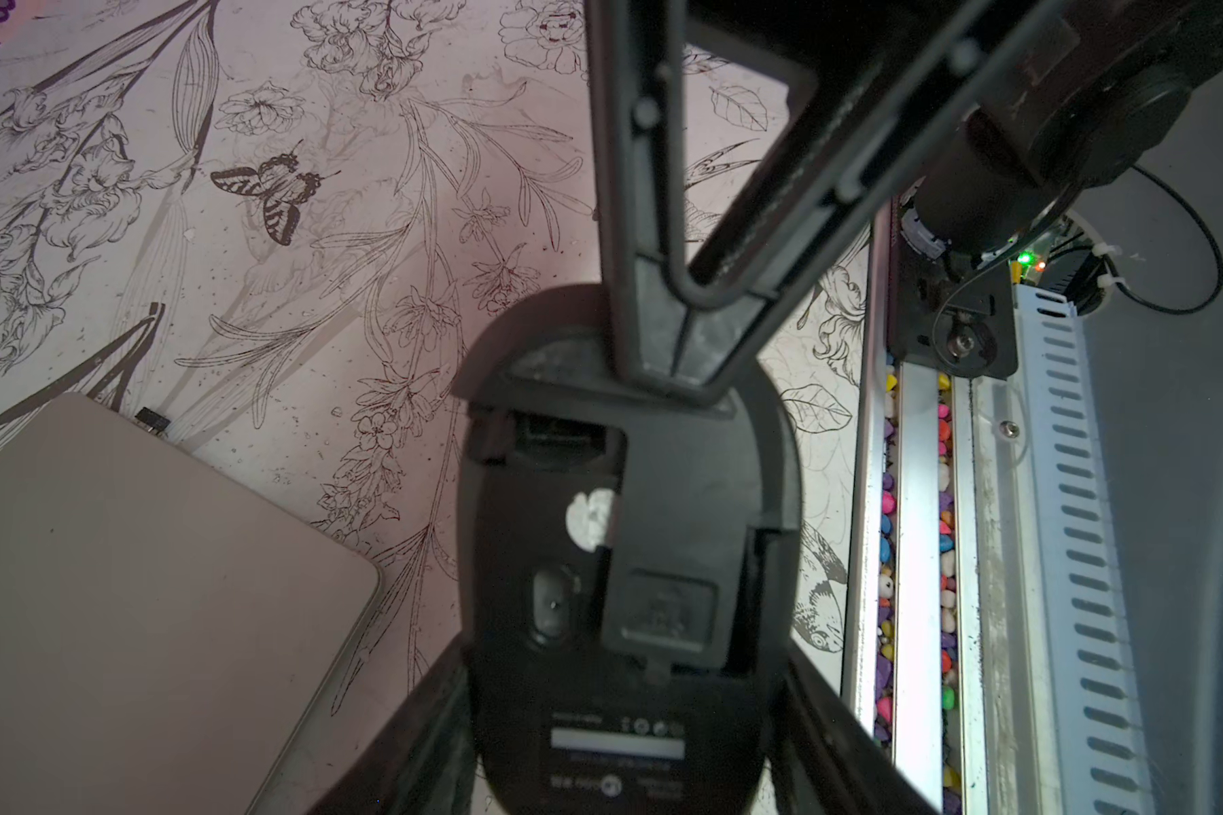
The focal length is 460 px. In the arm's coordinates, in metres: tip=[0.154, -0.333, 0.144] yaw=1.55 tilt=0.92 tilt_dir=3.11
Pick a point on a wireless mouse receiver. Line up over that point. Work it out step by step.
Wireless mouse receiver: at (559, 439)
Where the gripper would land: (626, 658)
Offset right in the picture ≈ -0.011 m
Offset up in the picture ≈ 0.031 m
Picture right, in the arm's axes = (cos(yaw), sin(yaw)) = (cos(1.55), sin(1.55)) = (0.021, 1.000)
Picture up, in the arm's axes = (-sin(yaw), cos(yaw)) = (-1.000, 0.021)
Move = offset right × picture right + offset up × picture up = -0.011 × (0.021, 1.000) + 0.031 × (-1.000, 0.021) = (-0.031, -0.010) m
New position = tip + move = (0.154, -0.333) + (-0.031, -0.010) = (0.123, -0.343) m
Distance to move = √((-0.031)² + (-0.010)²) = 0.033 m
Lined up to begin with (within 0.02 m)? 0.033 ≥ 0.02, so no
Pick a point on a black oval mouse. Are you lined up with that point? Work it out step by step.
Black oval mouse: at (672, 509)
Where the gripper would land: (626, 658)
Offset right in the picture ≈ 0.007 m
Offset up in the picture ≈ 0.021 m
Picture right, in the arm's axes = (cos(yaw), sin(yaw)) = (cos(1.55), sin(1.55)) = (0.021, 1.000)
Picture up, in the arm's axes = (-sin(yaw), cos(yaw)) = (-1.000, 0.021)
Move = offset right × picture right + offset up × picture up = 0.007 × (0.021, 1.000) + 0.021 × (-1.000, 0.021) = (-0.021, 0.007) m
New position = tip + move = (0.154, -0.333) + (-0.021, 0.007) = (0.133, -0.326) m
Distance to move = √((-0.021)² + 0.007²) = 0.022 m
Lined up (within 0.02 m)? 0.022 ≥ 0.02, so no
